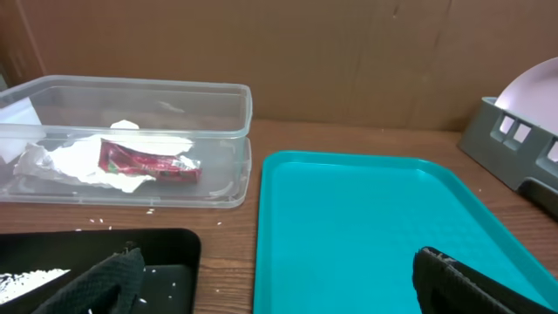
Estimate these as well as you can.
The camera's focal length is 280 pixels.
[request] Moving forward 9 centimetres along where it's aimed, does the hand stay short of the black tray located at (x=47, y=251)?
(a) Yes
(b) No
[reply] (a) Yes
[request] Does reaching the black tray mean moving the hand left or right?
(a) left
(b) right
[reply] (a) left
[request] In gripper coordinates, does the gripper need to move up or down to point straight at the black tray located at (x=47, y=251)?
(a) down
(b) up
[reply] (a) down
